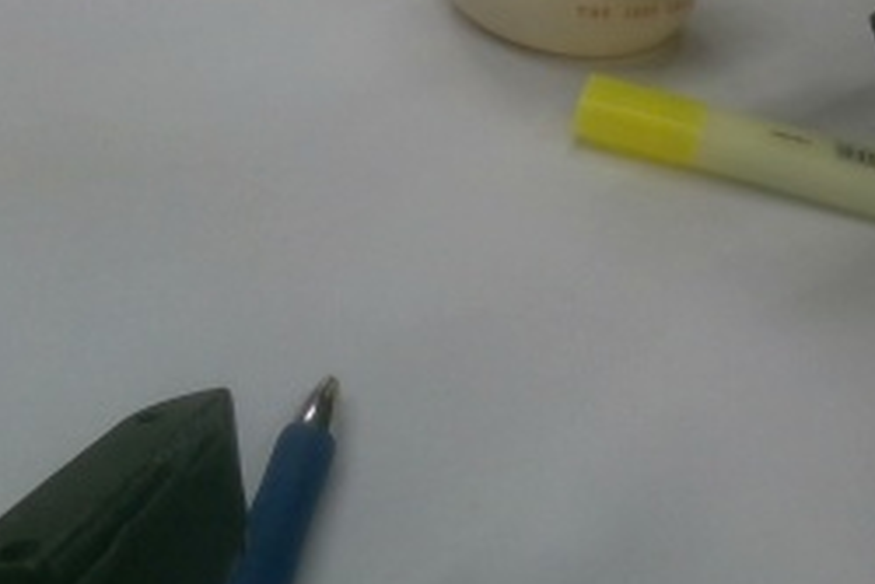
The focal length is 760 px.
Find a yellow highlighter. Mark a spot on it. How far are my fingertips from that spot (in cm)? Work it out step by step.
Where the fingertips would meet: pixel (562, 424), depth ≈ 11.4 cm
Yellow highlighter: pixel (642, 120), depth ≈ 23.9 cm
Forward = object depth - fingertip depth = 23.9 - 11.4 = 12.5 cm
Right of the fingertips ≈ 3.6 cm
Down from the fingertips ≈ -8.8 cm
Total distance = √(forward² + right² + down²) = √(12.5² + 3.6² + (-8.8)²) = 15.7 cm
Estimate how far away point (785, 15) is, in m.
0.342
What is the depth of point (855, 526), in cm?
16.3
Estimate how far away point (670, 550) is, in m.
0.154
